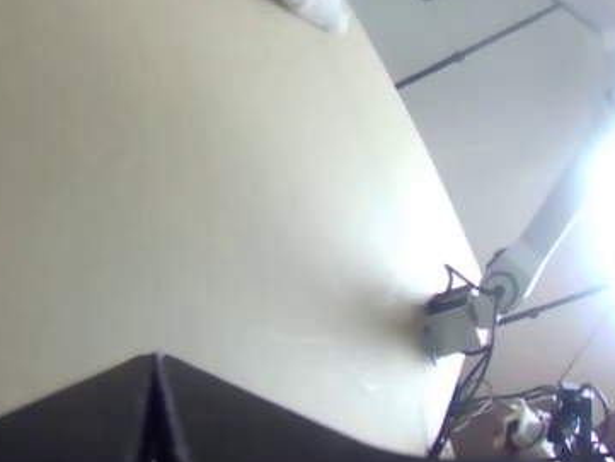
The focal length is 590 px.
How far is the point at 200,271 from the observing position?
39.5cm

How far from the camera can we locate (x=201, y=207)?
420mm

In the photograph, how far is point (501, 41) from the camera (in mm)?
1450

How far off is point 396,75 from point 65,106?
1367mm

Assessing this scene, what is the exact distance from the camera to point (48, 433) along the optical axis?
0.06 meters

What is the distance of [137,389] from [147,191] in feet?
1.03

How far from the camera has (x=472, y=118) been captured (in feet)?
5.13

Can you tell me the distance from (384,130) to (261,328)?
44.4 cm

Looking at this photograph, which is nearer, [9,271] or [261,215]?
[9,271]

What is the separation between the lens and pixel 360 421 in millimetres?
512

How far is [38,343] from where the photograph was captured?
273 millimetres

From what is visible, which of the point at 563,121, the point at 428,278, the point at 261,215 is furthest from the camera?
the point at 563,121

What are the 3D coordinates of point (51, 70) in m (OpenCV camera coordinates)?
(-0.159, -0.103, 0.338)

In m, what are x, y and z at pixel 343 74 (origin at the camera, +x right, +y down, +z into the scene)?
(0.052, -0.200, 0.744)

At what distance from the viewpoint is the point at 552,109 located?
147.4cm

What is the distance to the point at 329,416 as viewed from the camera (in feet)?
1.55

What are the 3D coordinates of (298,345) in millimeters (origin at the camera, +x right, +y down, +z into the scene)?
(-5, 91, 467)

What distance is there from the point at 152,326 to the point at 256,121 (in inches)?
9.48

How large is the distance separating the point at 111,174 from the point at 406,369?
0.40 metres

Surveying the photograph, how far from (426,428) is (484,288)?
18.2 centimetres

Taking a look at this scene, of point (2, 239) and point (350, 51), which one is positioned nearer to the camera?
point (2, 239)

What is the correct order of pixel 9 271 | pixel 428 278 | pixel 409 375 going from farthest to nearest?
pixel 428 278 → pixel 409 375 → pixel 9 271
